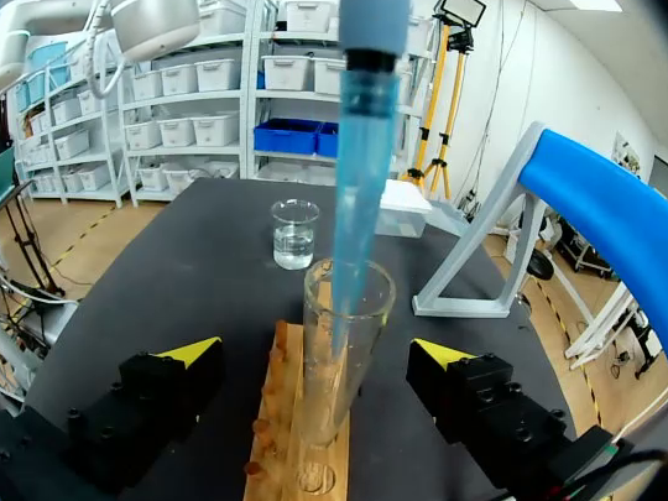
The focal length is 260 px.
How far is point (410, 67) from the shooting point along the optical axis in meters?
1.627

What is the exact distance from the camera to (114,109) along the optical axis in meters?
1.501

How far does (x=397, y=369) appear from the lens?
25.6cm

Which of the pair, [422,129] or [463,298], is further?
[422,129]

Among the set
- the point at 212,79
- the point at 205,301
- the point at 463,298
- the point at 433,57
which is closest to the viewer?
the point at 205,301

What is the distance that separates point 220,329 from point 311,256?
6.63 inches

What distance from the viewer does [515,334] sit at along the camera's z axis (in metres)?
0.303

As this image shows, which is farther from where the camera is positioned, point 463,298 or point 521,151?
point 463,298

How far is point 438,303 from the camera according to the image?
0.328 metres

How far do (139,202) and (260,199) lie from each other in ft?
7.369

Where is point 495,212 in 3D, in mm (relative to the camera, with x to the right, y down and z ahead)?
(172, -40, 237)

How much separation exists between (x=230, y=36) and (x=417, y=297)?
183.2 cm

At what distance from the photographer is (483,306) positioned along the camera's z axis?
0.331 m

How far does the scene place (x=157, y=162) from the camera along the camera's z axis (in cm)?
198.6

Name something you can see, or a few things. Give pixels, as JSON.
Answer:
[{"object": "clear glass test tube", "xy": [332, 382]}]

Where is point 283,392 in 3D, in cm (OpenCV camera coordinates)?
(-4.4, 13.1, 21.1)

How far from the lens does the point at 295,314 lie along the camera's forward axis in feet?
1.000

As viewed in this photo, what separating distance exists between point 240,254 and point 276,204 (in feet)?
0.332
